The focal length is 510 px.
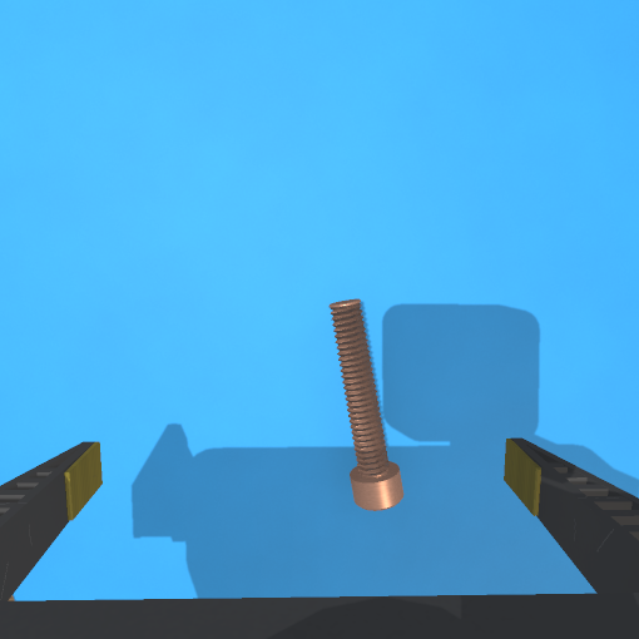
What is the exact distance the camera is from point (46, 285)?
7.35 inches

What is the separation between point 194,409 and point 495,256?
0.417 ft

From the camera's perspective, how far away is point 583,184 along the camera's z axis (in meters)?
0.191

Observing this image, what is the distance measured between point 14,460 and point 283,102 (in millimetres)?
168

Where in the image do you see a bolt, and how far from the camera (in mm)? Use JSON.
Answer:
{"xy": [374, 466], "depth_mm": 185}

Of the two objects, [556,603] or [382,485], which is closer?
[556,603]

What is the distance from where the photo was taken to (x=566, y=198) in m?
0.191

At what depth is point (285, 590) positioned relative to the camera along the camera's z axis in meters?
0.205

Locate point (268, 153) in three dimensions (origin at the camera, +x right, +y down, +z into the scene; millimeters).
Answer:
(-18, -60, 185)

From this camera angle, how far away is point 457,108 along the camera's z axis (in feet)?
0.608

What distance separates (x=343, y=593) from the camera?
0.675 ft

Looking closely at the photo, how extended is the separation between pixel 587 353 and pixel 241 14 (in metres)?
0.179

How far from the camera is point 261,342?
193mm

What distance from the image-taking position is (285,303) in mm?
191

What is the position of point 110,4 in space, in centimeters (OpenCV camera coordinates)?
(-7.3, -11.0, 17.6)

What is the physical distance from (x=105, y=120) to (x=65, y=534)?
0.515ft

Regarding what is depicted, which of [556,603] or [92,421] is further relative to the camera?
[92,421]
